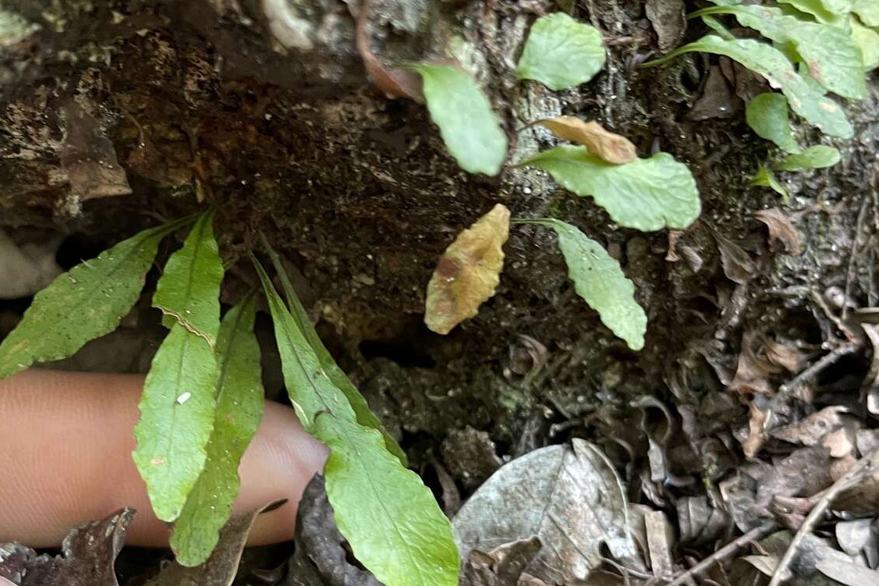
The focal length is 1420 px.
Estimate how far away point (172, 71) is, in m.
0.132
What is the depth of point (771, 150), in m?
0.149
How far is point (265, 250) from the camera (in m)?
0.151
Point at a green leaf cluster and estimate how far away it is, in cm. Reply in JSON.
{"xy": [232, 409], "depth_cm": 14.4}
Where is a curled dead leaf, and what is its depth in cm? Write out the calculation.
Pixel: (467, 271)
Opposite edges: (432, 332), (505, 206)
Size in the image = sqrt((505 - 432)^2 + (332 - 206)^2) = 146 px
Physical size ≈ 1.4 cm
Distance from the camera = focal length * physical size / size in the image = 1420 * 1.4 / 146 = 13.6 cm
